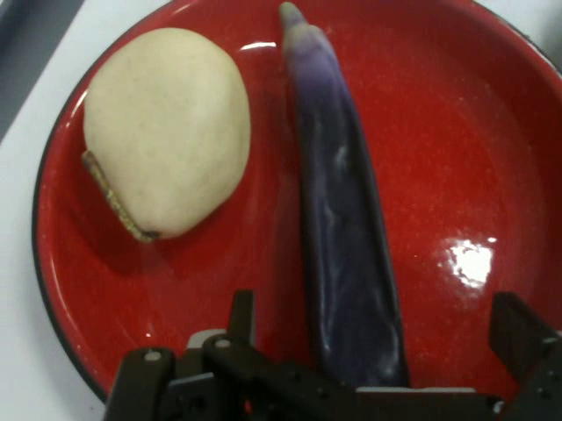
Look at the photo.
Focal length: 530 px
Set the gripper width for the potato at (162, 132): how wide is it, in inches?
Answer:
2.9 in
Could you estimate how far the plate at (457, 114) is from the camera, in inches?
Answer:
10.5 in
Work out how far the eggplant at (347, 227) is from the camera's viewpoint. In inches, please.
Answer:
8.3 in
How far does the potato at (162, 132) lie from the point of view of this shot, in inches?
Answer:
8.1 in
